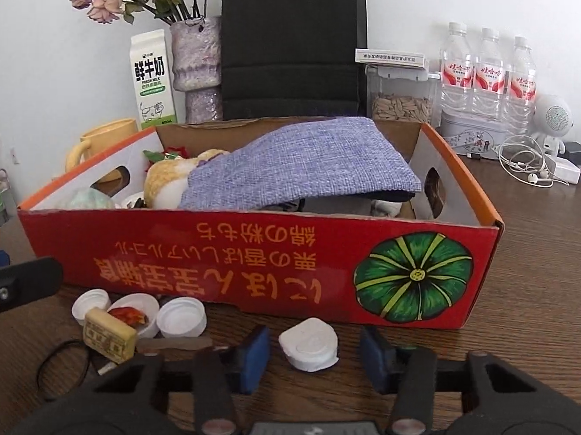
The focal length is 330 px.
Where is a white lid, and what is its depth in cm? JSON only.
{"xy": [309, 344], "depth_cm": 15.2}
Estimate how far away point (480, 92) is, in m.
0.461
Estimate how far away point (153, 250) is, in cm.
16.7
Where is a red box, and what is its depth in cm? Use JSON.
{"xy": [244, 264], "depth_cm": 16.3}
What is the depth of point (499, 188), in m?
0.355
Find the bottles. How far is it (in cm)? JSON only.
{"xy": [487, 72], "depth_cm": 43.6}
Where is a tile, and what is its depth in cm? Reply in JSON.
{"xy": [110, 333], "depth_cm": 14.4}
